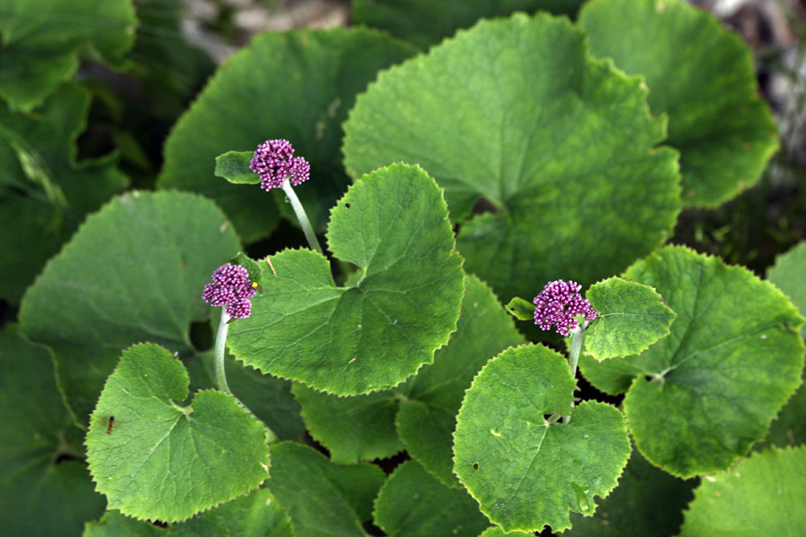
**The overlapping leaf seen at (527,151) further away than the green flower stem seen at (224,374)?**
yes

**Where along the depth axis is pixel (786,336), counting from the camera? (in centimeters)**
~39.2 centimeters

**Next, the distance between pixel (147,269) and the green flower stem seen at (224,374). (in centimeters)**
~10.2 centimeters

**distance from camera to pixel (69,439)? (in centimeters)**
~48.1 centimeters

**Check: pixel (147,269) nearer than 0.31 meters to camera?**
no

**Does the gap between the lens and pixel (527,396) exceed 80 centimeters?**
no

